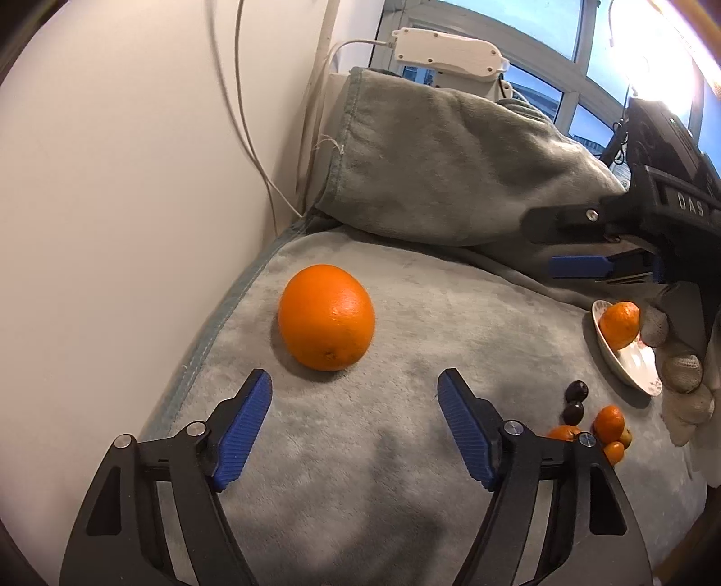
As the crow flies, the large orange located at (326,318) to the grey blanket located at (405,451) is 9.4 centimetres.
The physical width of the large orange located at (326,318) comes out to 6.2 centimetres.
